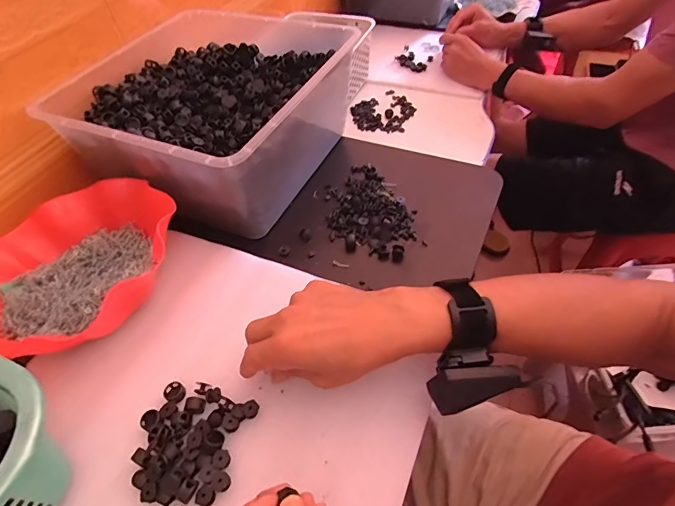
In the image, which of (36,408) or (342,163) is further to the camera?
(342,163)

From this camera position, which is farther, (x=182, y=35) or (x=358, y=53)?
(x=358, y=53)

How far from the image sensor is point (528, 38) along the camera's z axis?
98.0cm

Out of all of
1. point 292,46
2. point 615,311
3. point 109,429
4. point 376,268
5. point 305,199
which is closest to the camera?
point 615,311

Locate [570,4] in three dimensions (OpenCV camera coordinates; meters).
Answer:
(0.842, -0.900, 1.474)

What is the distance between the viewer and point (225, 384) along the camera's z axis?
0.380m

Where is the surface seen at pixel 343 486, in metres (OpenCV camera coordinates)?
(0.005, 0.177, 0.321)

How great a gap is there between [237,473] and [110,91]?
485 millimetres

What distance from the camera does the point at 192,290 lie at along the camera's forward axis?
46.5 cm

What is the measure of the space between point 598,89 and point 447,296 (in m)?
0.583

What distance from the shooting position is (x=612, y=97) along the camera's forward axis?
26.99 inches

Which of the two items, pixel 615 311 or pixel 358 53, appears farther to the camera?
pixel 358 53

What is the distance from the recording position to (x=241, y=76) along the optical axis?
590 millimetres

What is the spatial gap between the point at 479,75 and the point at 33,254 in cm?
82.6

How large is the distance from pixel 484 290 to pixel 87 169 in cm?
50.9

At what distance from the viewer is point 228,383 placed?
1.248ft

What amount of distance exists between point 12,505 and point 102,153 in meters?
0.361

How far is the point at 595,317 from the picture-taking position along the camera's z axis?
1.068ft

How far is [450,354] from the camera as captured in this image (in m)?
0.335

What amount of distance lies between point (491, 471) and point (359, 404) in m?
0.203

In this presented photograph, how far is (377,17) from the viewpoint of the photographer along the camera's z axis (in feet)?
3.721

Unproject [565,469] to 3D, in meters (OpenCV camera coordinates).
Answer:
(0.234, 0.221, 0.428)

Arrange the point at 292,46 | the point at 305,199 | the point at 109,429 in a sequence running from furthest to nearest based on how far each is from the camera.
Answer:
the point at 292,46
the point at 305,199
the point at 109,429
